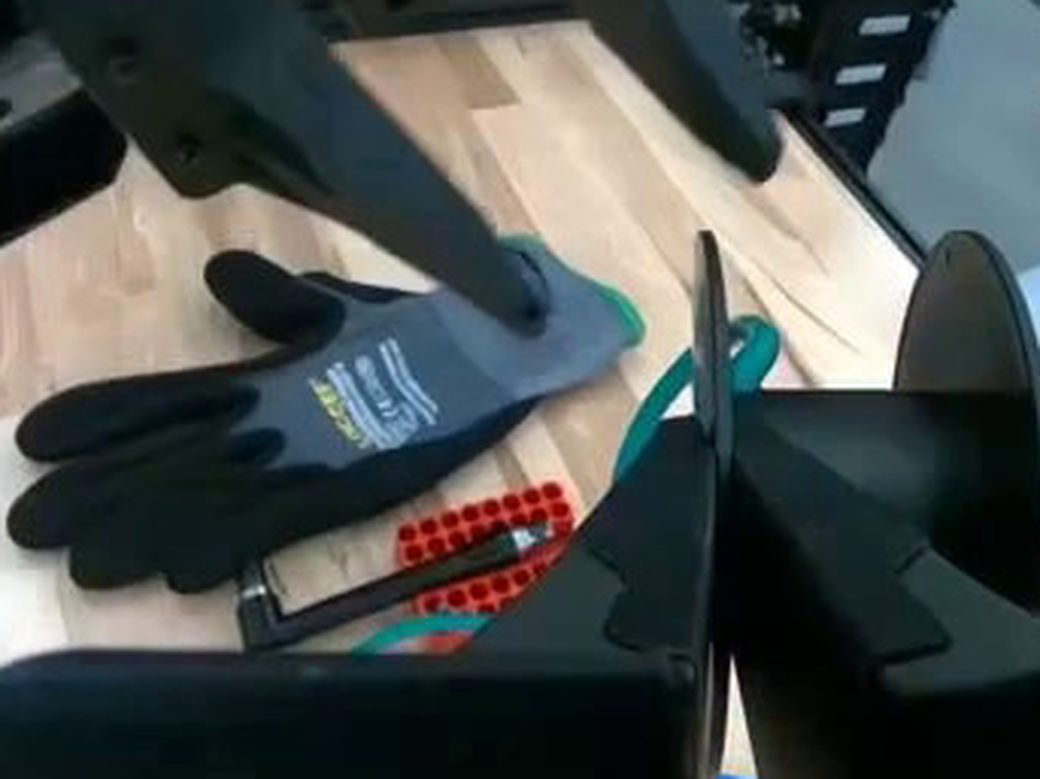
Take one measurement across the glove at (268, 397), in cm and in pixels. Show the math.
True size ≈ 22.6 cm
Endpoints: (10, 512), (561, 267)
Size in pixels = √((561 − 10)² + (512 − 267)²) = 603 px
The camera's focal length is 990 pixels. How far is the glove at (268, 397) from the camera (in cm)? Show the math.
Depth = focal length × true size ÷ size in pixels = 990 × 22.6 ÷ 603 = 37.1 cm
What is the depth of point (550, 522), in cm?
35.4
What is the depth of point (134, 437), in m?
0.350
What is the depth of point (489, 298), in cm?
14.4
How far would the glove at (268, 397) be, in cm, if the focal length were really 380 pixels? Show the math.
Depth = focal length × true size ÷ size in pixels = 380 × 22.6 ÷ 603 = 14.2 cm
